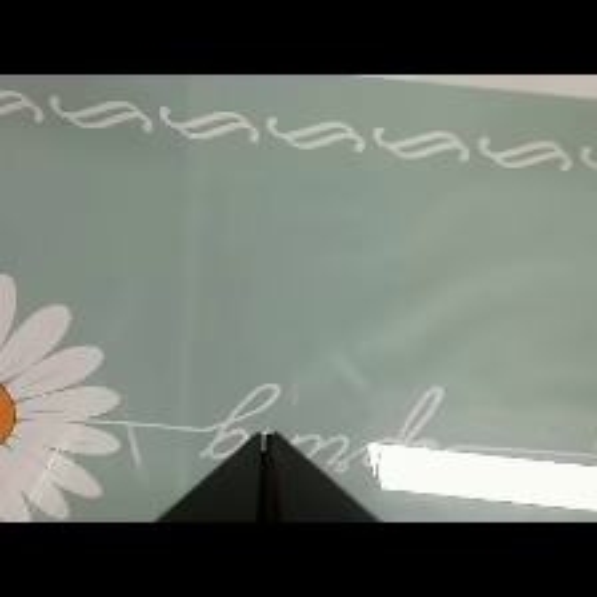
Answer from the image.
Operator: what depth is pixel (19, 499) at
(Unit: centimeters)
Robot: The camera is 26.9 centimeters from pixel (19, 499).
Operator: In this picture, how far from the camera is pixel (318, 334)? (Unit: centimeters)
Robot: Estimated at 23.8 centimeters.
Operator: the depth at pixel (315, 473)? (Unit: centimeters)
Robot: Looks like 16.0 centimeters.
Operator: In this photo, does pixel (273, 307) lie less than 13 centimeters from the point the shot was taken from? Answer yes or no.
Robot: no
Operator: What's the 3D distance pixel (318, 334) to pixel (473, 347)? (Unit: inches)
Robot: I get 2.4 inches.
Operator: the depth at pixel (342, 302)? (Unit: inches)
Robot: Pixel (342, 302) sits about 9.2 inches away.
